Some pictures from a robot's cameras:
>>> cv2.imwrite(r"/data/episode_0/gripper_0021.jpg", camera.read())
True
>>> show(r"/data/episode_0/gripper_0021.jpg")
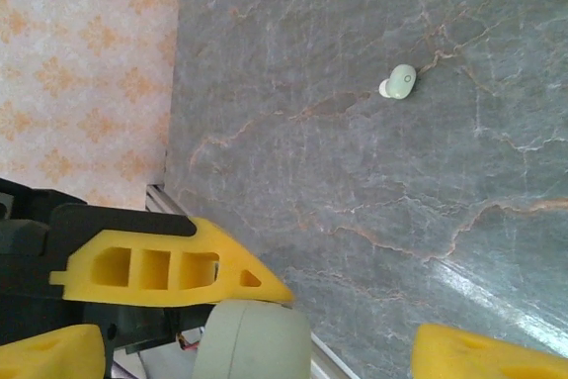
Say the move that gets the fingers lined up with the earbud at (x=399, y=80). 90 millimetres right / 32 millimetres up
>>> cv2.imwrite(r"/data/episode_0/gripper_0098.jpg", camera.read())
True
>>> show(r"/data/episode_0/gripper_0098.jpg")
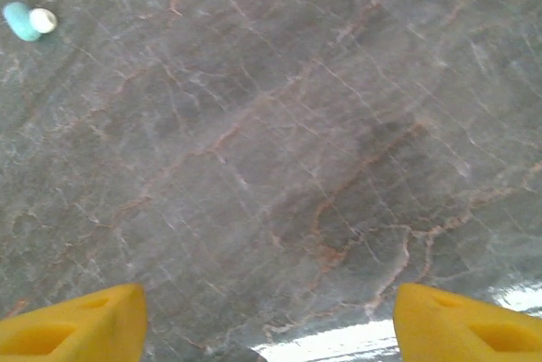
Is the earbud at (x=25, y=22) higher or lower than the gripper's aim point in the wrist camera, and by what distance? 58 millimetres up
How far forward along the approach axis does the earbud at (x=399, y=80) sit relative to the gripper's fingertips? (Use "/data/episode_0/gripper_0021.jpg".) approximately 182 millimetres
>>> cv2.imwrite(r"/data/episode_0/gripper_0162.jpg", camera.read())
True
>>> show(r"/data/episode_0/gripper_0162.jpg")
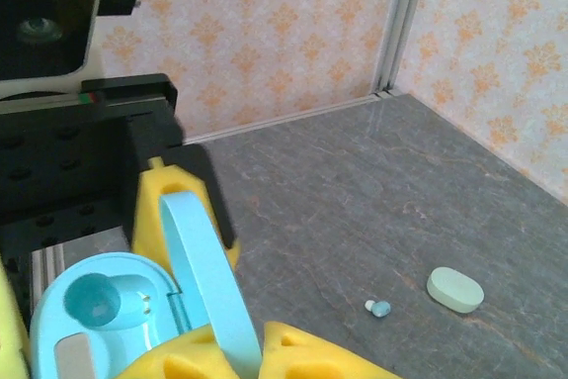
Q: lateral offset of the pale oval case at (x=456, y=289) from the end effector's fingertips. 230 millimetres right
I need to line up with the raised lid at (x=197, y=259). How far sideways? 13 millimetres left
